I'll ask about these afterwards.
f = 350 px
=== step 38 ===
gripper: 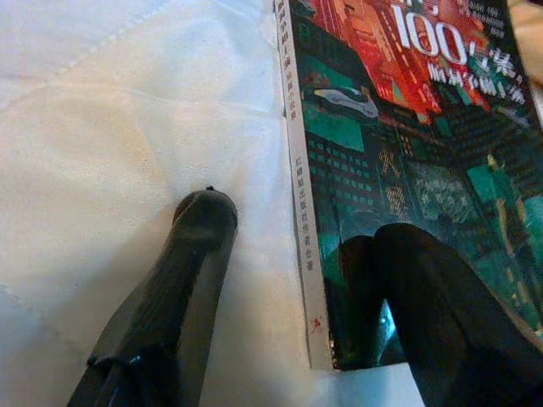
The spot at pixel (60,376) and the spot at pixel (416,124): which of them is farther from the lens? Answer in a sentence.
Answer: The spot at pixel (416,124) lies farther out.
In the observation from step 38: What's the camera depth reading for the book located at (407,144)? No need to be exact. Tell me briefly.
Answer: 13 cm, roughly.
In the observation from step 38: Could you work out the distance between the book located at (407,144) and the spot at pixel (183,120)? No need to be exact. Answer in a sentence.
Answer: I'd say 8 cm.
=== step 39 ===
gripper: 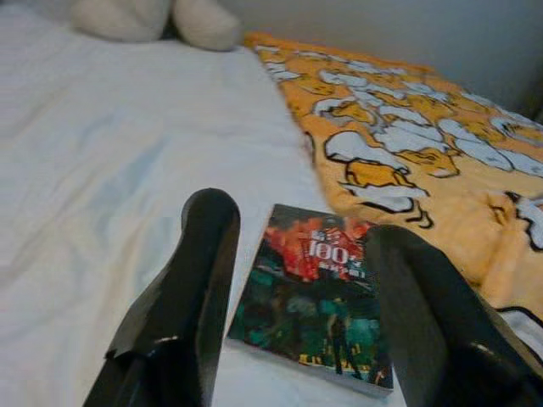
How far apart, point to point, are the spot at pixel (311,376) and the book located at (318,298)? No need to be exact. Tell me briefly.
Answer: Estimated: 7 cm.
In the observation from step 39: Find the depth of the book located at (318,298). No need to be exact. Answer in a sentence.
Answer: It's 33 cm away.
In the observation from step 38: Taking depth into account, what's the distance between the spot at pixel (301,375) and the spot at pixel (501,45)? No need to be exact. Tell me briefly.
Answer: Approximately 19 cm.
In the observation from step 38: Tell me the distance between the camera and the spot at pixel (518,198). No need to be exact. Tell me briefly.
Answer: Around 15 cm.
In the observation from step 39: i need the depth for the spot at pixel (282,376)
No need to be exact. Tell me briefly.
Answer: Looks like 27 cm.
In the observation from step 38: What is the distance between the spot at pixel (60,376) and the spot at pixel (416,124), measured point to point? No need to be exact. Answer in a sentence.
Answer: That's roughly 14 cm.
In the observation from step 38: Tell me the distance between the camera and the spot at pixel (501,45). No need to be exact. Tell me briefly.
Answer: 18 cm, roughly.
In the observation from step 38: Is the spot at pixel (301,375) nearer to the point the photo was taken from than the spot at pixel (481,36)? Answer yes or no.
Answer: Yes
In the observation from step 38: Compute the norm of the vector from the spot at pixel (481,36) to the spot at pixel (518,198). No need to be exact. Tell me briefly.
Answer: Roughly 9 cm.
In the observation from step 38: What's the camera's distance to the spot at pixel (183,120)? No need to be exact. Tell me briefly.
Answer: Looks like 11 cm.
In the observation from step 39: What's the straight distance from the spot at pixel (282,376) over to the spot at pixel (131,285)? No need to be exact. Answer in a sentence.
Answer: The distance is about 15 cm.
